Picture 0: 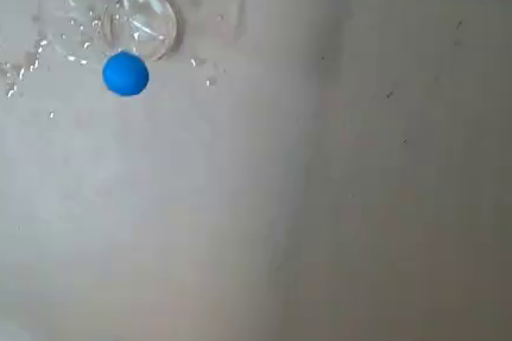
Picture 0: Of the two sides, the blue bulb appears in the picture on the left.
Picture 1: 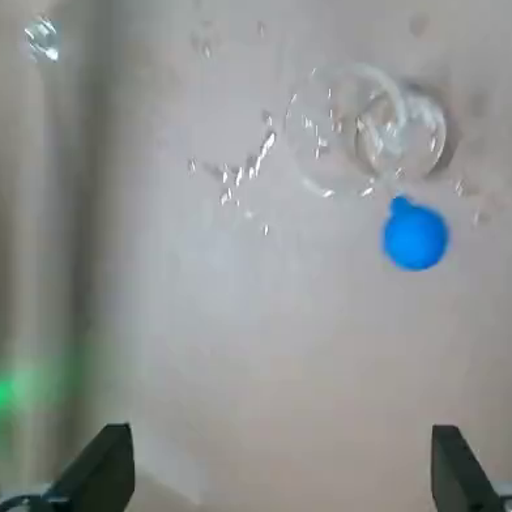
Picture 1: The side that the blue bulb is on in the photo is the right.
